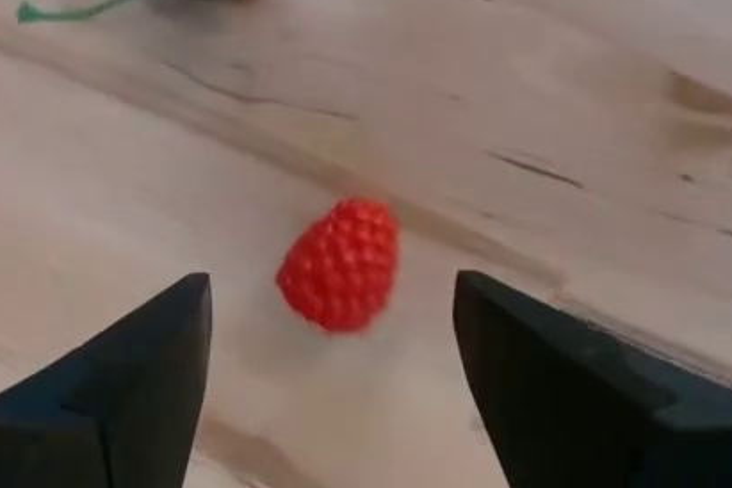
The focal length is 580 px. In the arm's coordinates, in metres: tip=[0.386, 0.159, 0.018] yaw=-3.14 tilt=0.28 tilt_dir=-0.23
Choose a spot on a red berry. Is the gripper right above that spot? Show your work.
Red berry: at (339, 266)
Spot straight below the gripper: (352, 276)
Offset right in the picture ≈ -0.003 m
Offset up in the picture ≈ 0.002 m
Picture right, in the arm's axes = (cos(yaw), sin(yaw)) = (cos(-3.14), sin(-3.14)) = (-1.000, -0.002)
Picture up, in the arm's axes = (-sin(yaw), cos(yaw)) = (0.002, -1.000)
Move = offset right · picture right + offset up · picture up = -0.003 · (-1.000, -0.002) + 0.002 · (0.002, -1.000) = (0.003, -0.002) m
Target = tip + move = (0.386, 0.159) + (0.003, -0.002) = (0.389, 0.157) m
Distance to move = √(0.003² + (-0.002)²) = 0.004 m
Lined up (within 0.02 m)? 0.004 < 0.02, so yes
